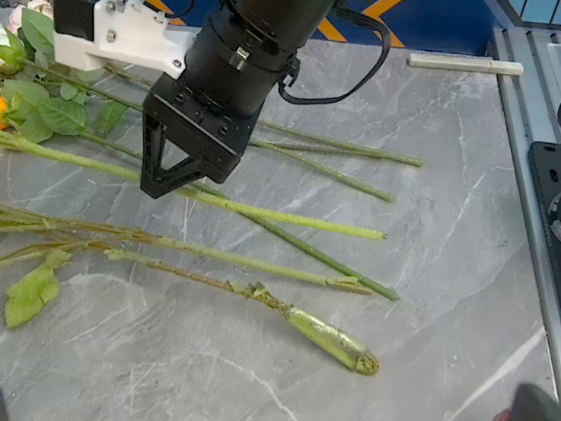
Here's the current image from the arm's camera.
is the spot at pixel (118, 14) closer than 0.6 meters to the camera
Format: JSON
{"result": true}
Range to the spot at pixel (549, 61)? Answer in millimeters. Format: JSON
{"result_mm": 620}
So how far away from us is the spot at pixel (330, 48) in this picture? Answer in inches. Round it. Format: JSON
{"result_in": 25}
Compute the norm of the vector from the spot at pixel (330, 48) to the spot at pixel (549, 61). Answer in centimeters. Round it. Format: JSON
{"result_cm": 27}
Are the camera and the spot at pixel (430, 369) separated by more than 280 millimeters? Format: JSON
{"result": true}
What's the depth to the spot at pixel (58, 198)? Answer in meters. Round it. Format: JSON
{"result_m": 0.49}
